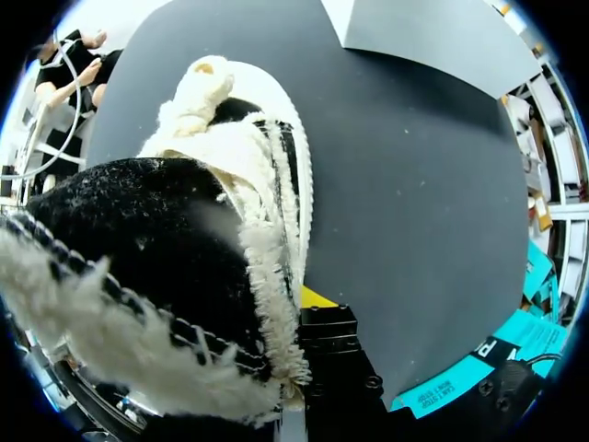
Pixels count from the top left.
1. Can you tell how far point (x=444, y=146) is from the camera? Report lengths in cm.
Estimated at 13.8cm.
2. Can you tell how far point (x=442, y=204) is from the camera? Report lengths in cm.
Estimated at 13.7cm.
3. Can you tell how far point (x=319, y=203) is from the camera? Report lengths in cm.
Estimated at 13.9cm.
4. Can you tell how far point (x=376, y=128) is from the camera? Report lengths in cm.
Estimated at 13.9cm.
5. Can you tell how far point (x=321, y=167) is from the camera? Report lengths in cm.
Estimated at 13.9cm.
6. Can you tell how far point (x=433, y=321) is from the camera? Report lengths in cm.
Estimated at 13.6cm.
